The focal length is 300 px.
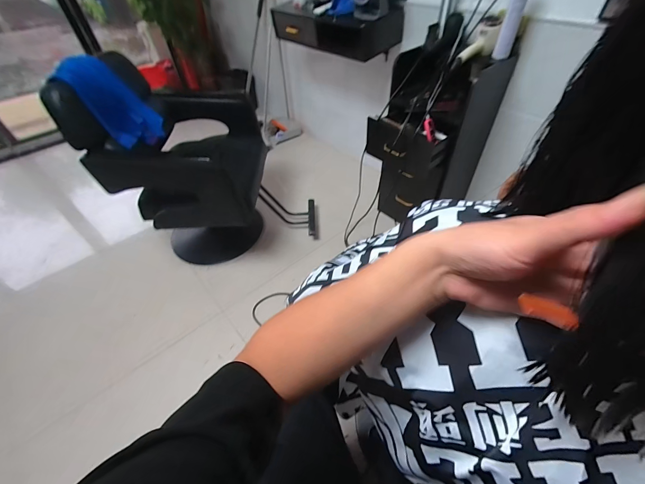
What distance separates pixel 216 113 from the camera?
4.657 ft

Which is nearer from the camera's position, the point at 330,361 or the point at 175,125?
the point at 330,361

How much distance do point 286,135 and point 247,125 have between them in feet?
2.733

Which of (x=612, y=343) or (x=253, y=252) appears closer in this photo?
(x=612, y=343)

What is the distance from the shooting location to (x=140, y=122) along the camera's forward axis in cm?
117.0

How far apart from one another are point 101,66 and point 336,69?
1433 millimetres

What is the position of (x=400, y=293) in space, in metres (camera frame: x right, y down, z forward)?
(0.064, 0.043, 0.242)

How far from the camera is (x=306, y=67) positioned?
79.87 inches

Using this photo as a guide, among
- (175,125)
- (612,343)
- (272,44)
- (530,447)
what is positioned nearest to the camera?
(612,343)

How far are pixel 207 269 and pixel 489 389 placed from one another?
139.9 centimetres

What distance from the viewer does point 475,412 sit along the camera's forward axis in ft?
0.849

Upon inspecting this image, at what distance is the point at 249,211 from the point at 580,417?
1.191 metres

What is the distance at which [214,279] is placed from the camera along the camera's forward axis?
4.684 feet

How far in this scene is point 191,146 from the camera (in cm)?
147.4

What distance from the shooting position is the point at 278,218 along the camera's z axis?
1564 mm

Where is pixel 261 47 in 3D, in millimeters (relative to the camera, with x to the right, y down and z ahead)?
(-403, -1285, 1963)

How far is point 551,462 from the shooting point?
220mm

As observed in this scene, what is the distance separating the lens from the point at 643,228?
14.1cm

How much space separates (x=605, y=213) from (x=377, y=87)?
2.290 meters

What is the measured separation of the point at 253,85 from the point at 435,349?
260.7 cm

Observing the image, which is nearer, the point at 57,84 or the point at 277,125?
the point at 57,84

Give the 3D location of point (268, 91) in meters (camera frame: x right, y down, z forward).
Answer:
(-0.395, -1.085, 2.147)

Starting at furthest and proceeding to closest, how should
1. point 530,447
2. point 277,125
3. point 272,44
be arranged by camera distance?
point 277,125 > point 272,44 > point 530,447
